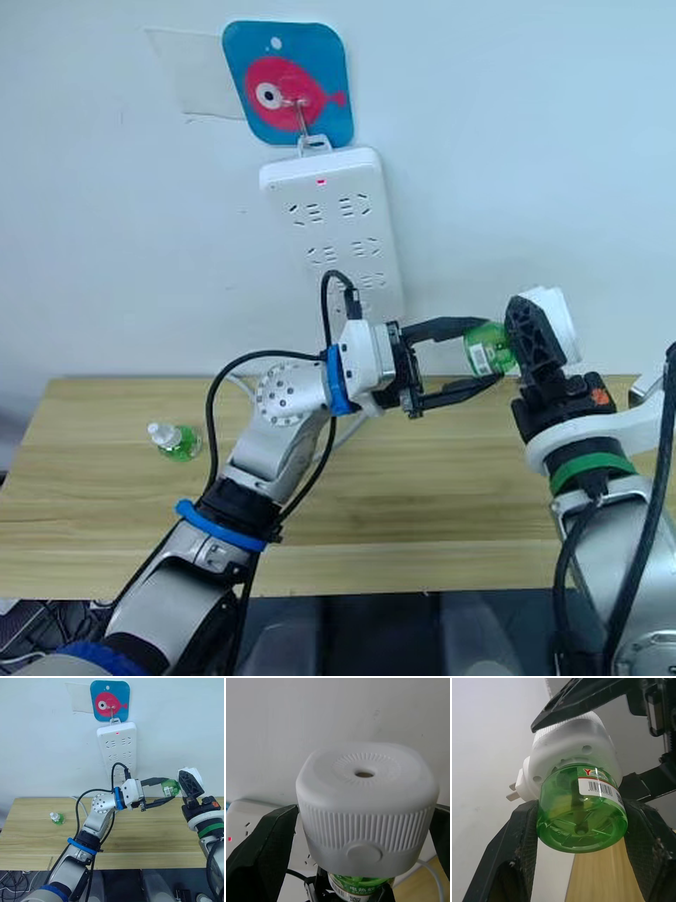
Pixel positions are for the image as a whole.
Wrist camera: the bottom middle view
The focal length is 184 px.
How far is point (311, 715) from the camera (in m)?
0.205
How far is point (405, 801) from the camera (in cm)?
6.3
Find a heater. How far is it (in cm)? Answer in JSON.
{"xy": [366, 804], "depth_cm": 6.2}
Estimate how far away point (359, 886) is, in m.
0.093
